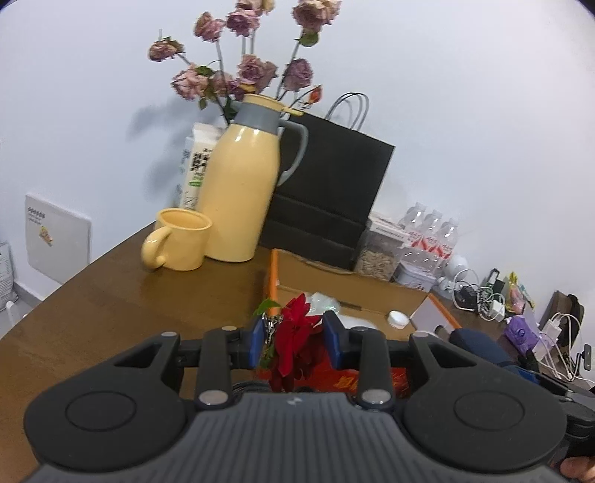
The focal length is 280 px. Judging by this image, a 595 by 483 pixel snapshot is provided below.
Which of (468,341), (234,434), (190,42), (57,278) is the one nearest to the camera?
(234,434)

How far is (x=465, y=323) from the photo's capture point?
2.030 feet

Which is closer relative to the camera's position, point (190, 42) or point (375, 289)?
point (375, 289)

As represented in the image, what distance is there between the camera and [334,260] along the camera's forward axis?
2.170ft

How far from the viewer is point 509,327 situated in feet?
1.978

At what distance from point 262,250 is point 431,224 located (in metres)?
0.483

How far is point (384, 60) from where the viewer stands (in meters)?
0.596

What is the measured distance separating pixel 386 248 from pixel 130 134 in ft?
2.551

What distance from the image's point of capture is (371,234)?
0.628 metres

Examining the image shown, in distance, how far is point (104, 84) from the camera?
599 mm

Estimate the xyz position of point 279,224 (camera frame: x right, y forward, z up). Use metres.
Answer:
(-0.039, 0.641, 0.055)

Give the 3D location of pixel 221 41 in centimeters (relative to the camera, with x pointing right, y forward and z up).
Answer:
(-20.2, 57.5, 55.7)

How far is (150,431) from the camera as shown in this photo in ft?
0.141

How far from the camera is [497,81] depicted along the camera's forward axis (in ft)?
1.923

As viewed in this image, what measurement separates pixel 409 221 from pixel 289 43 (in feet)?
1.936

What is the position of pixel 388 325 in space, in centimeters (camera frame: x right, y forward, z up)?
(17.3, 48.7, -14.4)

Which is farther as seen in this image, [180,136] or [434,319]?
[180,136]

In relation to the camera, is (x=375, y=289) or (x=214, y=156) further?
(x=375, y=289)

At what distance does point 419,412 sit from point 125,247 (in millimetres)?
501

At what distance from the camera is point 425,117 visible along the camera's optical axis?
648 millimetres

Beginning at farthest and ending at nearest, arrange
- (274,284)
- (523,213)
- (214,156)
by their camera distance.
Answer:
(523,213) → (214,156) → (274,284)

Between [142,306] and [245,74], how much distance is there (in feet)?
1.422

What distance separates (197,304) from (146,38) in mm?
792
